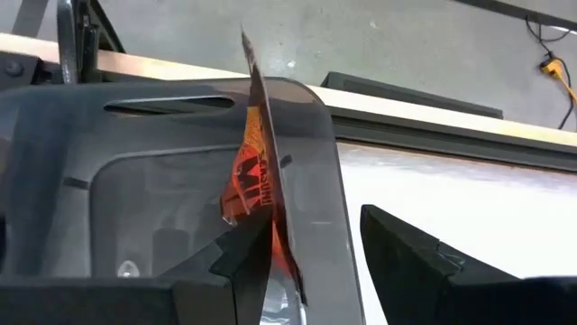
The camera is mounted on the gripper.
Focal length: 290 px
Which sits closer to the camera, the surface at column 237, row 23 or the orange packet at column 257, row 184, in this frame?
orange packet at column 257, row 184

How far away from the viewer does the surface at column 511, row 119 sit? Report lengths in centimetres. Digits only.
130.5

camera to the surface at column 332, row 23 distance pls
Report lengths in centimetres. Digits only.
122.1

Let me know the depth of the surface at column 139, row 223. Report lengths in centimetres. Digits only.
18.1

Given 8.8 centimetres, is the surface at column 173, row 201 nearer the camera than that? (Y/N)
N

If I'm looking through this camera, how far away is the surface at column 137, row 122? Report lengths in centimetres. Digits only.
19.2

